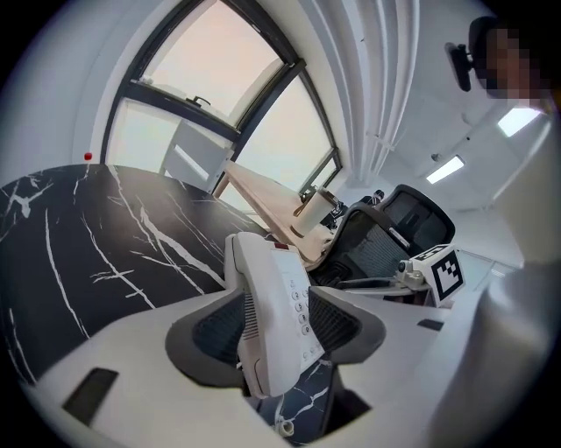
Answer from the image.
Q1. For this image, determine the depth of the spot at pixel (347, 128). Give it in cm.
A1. 132.8cm.

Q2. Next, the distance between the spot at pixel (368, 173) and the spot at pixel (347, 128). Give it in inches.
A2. 62.5in.

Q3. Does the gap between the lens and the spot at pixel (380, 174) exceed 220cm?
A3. Yes.

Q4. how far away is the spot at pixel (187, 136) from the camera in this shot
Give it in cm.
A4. 41.1cm.

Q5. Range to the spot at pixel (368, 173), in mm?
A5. 2465mm.

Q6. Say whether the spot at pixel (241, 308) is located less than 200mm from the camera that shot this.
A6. Yes.

